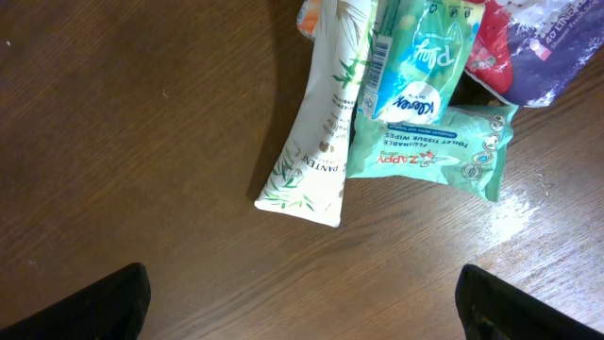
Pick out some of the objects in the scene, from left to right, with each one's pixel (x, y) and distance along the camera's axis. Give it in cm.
- white Pantene tube: [307, 180], 23.5 cm
- teal toilet tissue wipes packet: [422, 48], 17.9 cm
- teal toilet tissue wipes packet: [466, 151], 22.8 cm

